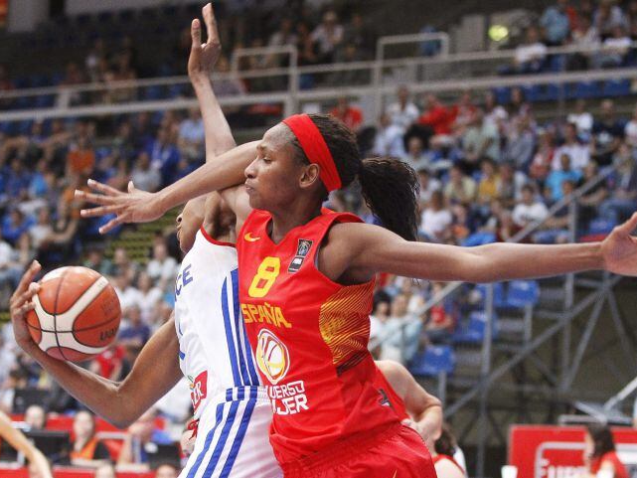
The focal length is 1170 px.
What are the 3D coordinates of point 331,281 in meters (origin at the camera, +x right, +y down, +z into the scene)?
(0.04, 0.13, 3.63)

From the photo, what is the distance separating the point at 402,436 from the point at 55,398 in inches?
428

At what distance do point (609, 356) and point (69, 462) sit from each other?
6636 mm

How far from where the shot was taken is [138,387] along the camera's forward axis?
4.58 metres

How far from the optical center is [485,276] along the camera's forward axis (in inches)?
134

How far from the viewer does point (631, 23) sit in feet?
57.3

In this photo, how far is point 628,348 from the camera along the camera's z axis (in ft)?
45.6

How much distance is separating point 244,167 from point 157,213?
344mm

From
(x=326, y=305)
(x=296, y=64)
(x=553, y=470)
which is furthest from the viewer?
(x=296, y=64)

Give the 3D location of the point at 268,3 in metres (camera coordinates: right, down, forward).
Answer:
(-1.01, -4.79, 23.78)

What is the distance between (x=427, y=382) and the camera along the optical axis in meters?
12.8

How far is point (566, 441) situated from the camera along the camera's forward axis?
10010 millimetres

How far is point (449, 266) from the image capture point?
137 inches

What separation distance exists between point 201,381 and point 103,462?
21.2 feet

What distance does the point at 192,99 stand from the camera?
1992 centimetres

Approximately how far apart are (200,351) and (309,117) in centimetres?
108

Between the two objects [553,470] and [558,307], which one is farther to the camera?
[558,307]

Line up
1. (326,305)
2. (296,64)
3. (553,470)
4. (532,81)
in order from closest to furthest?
1. (326,305)
2. (553,470)
3. (532,81)
4. (296,64)

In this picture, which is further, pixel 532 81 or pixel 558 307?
pixel 532 81

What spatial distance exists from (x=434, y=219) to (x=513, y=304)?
5.27 ft

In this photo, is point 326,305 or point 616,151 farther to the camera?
point 616,151

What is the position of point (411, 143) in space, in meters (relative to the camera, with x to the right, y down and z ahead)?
(1.27, -1.30, 15.90)

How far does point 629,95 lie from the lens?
52.9 feet
